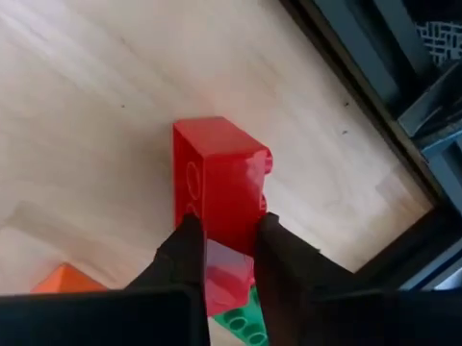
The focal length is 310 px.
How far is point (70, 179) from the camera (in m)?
0.112
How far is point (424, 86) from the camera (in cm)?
9.7
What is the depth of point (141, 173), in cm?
11.6
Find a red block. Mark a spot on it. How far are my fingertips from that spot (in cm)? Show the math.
Where the fingertips would meet: pixel (230, 227), depth ~ 10.9 cm
Red block: pixel (221, 160), depth ~ 8.7 cm
Forward = object depth - fingertip depth = 8.7 - 10.9 = -2.2 cm
Right of the fingertips ~ -0.4 cm
Down from the fingertips ~ -2.3 cm
Straight-line distance = sqrt(forward**2 + right**2 + down**2) = sqrt((-2.2)**2 + (-0.4)**2 + (-2.3)**2) = 3.2 cm
